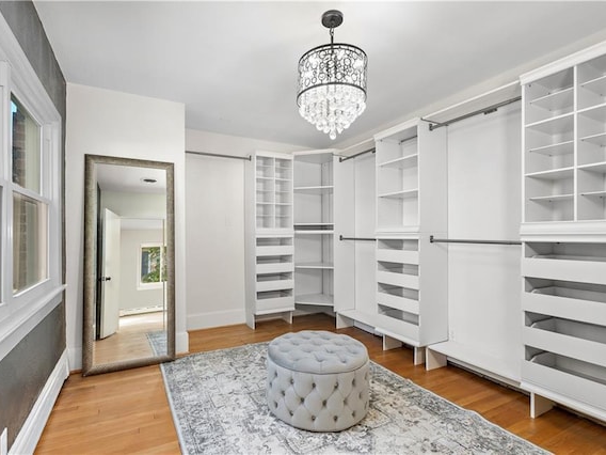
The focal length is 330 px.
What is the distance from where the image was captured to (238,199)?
4.56 metres

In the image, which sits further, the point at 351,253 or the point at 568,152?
the point at 351,253

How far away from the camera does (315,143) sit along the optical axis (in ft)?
16.4

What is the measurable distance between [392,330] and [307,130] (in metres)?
2.65

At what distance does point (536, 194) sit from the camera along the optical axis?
7.95 ft

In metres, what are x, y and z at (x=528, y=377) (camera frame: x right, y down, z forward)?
(1.55, 1.03, 2.30)

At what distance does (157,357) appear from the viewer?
3.17m

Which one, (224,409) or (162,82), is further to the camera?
(162,82)

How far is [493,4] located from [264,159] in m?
3.10

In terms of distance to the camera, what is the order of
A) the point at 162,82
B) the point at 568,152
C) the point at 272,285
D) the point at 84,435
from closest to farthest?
1. the point at 84,435
2. the point at 568,152
3. the point at 162,82
4. the point at 272,285

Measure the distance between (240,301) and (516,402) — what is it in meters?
3.23

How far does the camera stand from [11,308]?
64.4 inches

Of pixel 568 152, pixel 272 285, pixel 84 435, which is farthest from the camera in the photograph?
pixel 272 285

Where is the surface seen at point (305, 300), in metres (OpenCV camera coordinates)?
(0.03, 1.05, 4.71)

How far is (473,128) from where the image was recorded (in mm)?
3106

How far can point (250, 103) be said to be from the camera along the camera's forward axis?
3393 millimetres

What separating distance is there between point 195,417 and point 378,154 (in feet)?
9.85

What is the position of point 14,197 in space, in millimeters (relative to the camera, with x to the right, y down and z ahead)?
(-1684, -177, 1863)

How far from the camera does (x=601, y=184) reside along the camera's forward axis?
2.29 metres

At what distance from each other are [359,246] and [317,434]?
2.70 metres

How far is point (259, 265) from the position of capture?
4313mm

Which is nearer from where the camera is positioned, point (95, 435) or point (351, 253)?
point (95, 435)

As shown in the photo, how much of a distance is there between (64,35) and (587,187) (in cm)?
366
